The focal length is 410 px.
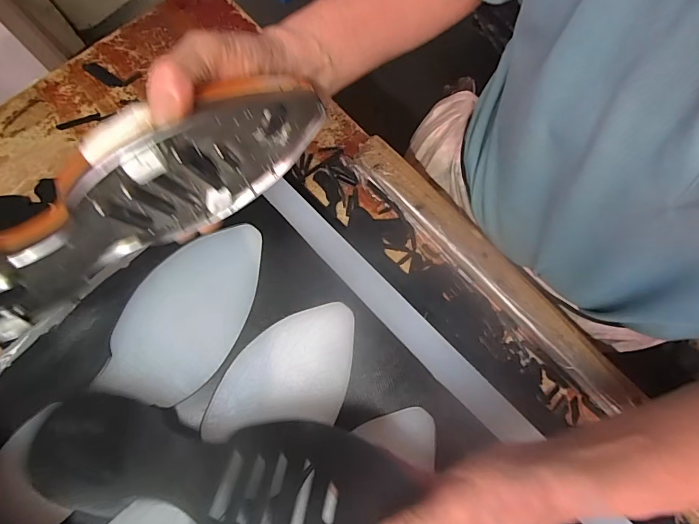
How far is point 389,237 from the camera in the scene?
419 millimetres

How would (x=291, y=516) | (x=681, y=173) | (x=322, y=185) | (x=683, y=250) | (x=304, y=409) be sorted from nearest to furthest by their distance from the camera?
(x=681, y=173), (x=683, y=250), (x=291, y=516), (x=304, y=409), (x=322, y=185)

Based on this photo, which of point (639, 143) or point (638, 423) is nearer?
point (639, 143)

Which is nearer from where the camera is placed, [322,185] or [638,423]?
[638,423]

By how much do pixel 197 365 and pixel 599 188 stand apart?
322mm

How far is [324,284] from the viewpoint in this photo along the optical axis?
374mm

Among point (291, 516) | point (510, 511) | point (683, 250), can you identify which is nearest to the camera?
point (683, 250)

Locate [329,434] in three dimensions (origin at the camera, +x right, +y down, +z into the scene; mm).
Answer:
(-15, 127, 314)

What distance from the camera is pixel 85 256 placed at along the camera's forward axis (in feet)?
0.921

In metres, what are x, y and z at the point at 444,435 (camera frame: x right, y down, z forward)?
(0.076, 0.138, 0.345)

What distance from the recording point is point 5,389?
338mm

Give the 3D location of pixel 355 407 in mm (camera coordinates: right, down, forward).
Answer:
(4, 119, 352)

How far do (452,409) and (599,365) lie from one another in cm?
14.6

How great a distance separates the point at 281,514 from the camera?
29.1 centimetres

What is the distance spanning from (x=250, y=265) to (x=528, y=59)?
271 millimetres

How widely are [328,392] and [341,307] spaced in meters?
0.071

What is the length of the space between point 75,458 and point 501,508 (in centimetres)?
29.1

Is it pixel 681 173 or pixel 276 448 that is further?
pixel 276 448

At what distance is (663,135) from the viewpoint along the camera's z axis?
0.190m

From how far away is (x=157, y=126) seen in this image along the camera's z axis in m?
0.217

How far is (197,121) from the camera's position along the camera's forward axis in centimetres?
22.7

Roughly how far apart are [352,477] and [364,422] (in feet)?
0.176

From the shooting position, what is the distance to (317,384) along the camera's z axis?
1.164ft
